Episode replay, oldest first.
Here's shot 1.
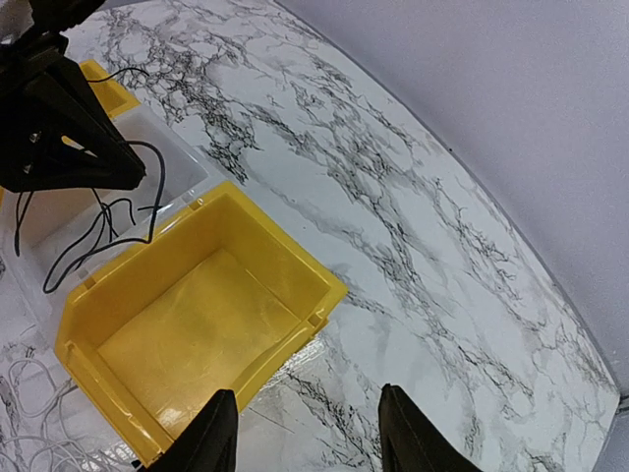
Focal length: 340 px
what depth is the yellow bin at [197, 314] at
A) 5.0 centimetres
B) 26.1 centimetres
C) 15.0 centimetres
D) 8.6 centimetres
B) 26.1 centimetres
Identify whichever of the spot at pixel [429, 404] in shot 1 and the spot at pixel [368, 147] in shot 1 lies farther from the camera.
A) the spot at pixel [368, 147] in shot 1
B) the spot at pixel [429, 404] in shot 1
A) the spot at pixel [368, 147] in shot 1
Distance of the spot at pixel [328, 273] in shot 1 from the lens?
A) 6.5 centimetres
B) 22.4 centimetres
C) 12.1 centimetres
B) 22.4 centimetres
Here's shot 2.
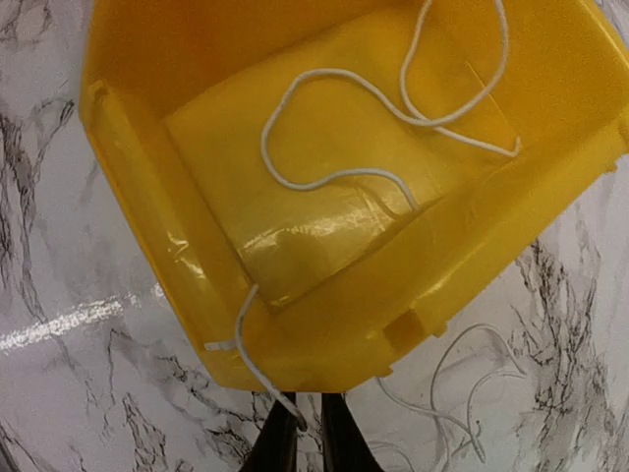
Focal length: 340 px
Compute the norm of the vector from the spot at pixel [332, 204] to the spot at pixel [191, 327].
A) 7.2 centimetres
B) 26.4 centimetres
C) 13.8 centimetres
A) 7.2 centimetres
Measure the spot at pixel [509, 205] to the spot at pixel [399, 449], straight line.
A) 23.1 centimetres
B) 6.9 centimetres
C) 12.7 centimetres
C) 12.7 centimetres
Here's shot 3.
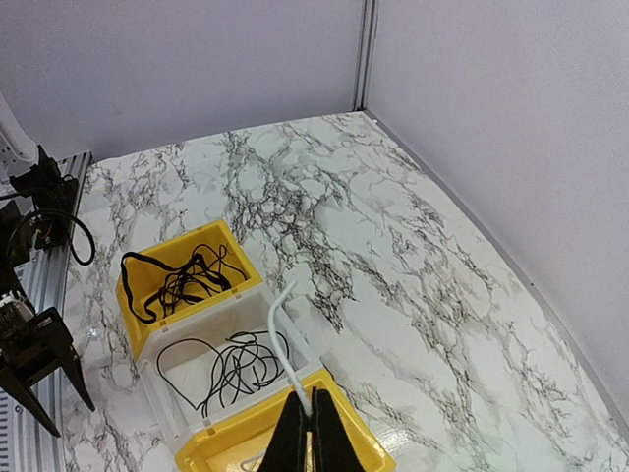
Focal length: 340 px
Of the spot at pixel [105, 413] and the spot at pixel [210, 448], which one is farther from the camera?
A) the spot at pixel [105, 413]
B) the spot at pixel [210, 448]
A) the spot at pixel [105, 413]
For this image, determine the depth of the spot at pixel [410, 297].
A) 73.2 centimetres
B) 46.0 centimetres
B) 46.0 centimetres
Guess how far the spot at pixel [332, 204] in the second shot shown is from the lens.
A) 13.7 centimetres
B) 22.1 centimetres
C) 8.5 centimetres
A) 13.7 centimetres
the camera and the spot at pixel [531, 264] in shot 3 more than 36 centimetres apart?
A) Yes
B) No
A) Yes
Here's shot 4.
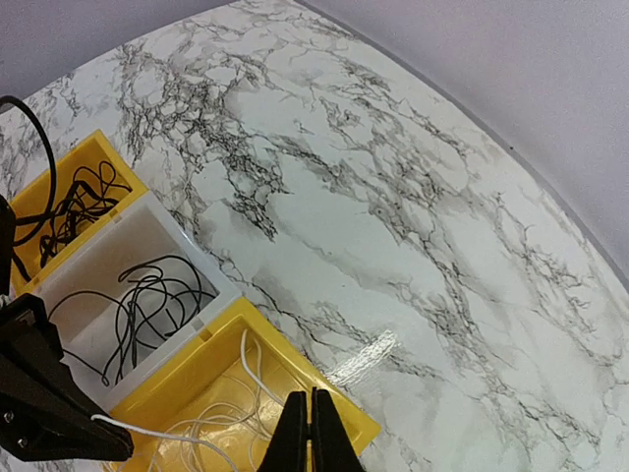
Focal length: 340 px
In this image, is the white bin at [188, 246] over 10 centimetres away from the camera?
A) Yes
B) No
A) Yes
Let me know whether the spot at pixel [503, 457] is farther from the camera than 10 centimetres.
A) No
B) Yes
B) Yes
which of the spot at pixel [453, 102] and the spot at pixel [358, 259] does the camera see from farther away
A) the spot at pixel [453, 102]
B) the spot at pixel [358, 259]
A) the spot at pixel [453, 102]
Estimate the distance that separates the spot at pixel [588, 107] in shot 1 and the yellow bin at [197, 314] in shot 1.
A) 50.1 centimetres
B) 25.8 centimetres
A) 50.1 centimetres
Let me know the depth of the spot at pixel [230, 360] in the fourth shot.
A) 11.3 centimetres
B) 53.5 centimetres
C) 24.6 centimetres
C) 24.6 centimetres
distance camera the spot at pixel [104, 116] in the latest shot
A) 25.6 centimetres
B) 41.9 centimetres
B) 41.9 centimetres
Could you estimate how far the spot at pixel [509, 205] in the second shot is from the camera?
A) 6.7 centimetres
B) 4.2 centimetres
A) 6.7 centimetres
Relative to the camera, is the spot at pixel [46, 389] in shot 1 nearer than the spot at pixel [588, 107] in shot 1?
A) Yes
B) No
A) Yes
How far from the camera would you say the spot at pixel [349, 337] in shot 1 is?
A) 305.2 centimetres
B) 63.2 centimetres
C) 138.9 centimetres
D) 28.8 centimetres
D) 28.8 centimetres
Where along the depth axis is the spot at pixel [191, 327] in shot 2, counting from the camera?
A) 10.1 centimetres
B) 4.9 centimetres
A) 10.1 centimetres
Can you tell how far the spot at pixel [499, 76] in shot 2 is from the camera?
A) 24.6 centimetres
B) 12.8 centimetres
B) 12.8 centimetres
